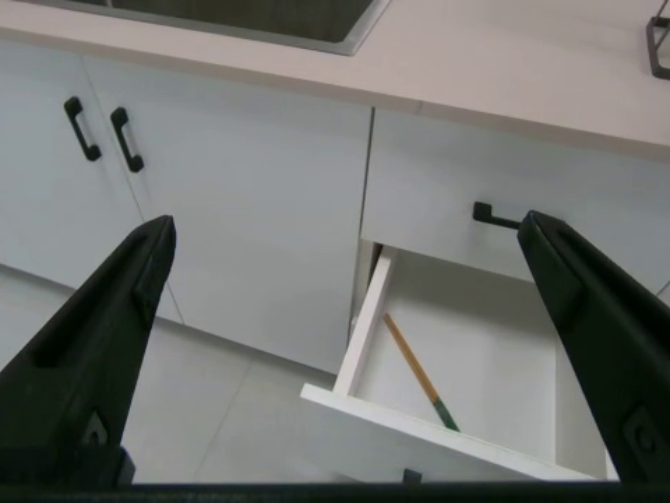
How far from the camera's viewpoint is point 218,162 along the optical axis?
2.082 ft

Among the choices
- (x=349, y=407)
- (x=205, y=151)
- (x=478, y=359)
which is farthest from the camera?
(x=478, y=359)

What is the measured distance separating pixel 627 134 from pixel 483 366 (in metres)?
0.418

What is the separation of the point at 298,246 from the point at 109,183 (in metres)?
0.333

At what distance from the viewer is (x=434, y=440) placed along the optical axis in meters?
0.484

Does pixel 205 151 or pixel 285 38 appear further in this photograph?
pixel 205 151

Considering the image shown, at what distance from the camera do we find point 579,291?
0.345 ft

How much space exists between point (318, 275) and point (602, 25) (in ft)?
1.742

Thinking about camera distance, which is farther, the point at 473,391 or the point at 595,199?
the point at 473,391

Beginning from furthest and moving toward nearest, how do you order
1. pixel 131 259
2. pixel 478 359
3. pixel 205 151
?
pixel 478 359 > pixel 205 151 > pixel 131 259

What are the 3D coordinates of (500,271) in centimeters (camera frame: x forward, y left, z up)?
(62.8, -22.3, -2.8)

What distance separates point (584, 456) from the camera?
0.587m

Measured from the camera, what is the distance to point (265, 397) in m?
1.010

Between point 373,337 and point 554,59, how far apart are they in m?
0.447

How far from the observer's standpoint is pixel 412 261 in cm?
85.6

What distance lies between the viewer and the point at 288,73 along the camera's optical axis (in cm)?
50.1

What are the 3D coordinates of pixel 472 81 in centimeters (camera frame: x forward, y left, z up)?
(50.3, -14.8, 18.4)

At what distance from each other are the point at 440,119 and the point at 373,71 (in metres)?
0.097

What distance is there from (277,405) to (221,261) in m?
0.387

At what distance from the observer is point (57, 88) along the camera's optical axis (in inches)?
24.71

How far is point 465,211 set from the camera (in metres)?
0.574

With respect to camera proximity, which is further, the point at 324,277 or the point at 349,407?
the point at 324,277

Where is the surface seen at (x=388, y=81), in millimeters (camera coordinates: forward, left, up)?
(496, -57, 183)
